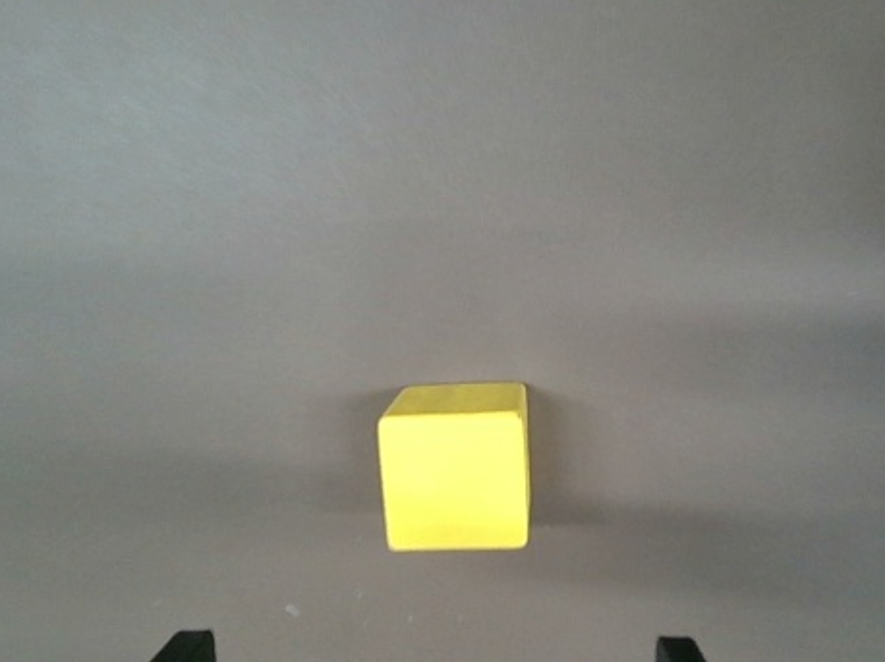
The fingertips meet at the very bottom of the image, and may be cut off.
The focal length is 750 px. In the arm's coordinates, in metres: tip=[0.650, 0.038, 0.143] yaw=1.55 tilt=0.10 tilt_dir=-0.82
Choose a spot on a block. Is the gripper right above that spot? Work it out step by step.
Block: pixel (455, 466)
Going straight down, the gripper lands at: (477, 504)
Gap right in the picture ≈ -0.007 m
Gap up in the picture ≈ 0.014 m
Picture right, in the arm's axes = (cos(yaw), sin(yaw)) = (cos(1.55), sin(1.55)) = (0.021, 1.000)
Picture up, in the arm's axes = (-sin(yaw), cos(yaw)) = (-1.000, 0.021)
Move = gap right × picture right + gap up × picture up = -0.007 × (0.021, 1.000) + 0.014 × (-1.000, 0.021) = (-0.014, -0.007) m
New position = tip + move = (0.650, 0.038) + (-0.014, -0.007) = (0.636, 0.031) m
Distance to move = √((-0.014)² + (-0.007)²) = 0.016 m
Lined up (within 0.02 m)? 0.016 < 0.02, so yes
